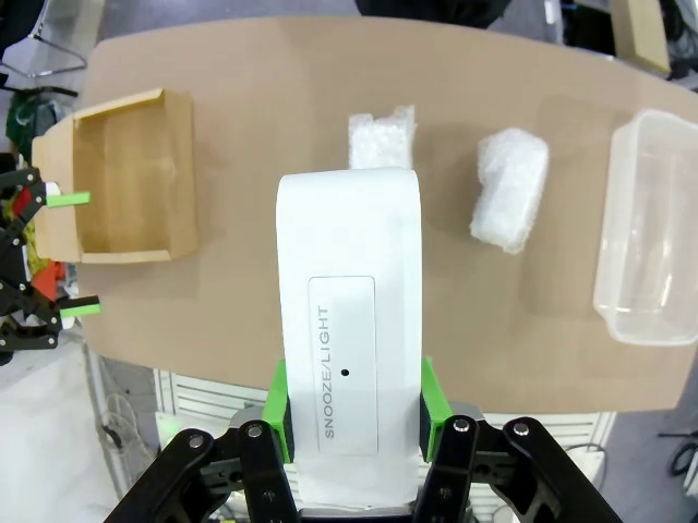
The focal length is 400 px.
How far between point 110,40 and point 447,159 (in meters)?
0.62

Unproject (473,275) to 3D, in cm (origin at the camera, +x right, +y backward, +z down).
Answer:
(18.3, -56.4, 0.8)

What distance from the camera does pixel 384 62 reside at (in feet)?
1.69

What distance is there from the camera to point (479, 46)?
1.625 feet

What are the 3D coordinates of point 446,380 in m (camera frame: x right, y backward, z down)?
(0.154, -0.600, 0.176)

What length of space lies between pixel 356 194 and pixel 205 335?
58.1 cm

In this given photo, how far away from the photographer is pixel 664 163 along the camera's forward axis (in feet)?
1.61

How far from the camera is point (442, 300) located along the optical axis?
0.57 m

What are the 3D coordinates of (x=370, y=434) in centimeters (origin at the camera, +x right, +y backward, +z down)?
(0.7, -12.4, 5.5)

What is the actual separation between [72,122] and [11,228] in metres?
0.38

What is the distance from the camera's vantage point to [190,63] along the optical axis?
21.21 inches

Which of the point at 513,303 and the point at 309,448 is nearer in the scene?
the point at 309,448

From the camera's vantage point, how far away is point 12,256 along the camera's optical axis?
230 millimetres

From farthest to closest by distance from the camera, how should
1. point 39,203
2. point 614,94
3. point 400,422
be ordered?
point 614,94, point 39,203, point 400,422

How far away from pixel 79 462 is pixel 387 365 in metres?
2.23

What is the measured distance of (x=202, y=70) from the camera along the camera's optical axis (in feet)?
1.77

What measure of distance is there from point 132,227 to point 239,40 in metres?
0.35

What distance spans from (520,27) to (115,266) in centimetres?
155.1

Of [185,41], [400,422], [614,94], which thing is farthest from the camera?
[185,41]

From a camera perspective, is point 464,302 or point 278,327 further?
point 278,327

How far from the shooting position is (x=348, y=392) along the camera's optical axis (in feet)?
0.40

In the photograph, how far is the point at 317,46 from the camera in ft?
1.70

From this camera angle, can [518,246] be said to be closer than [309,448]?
No
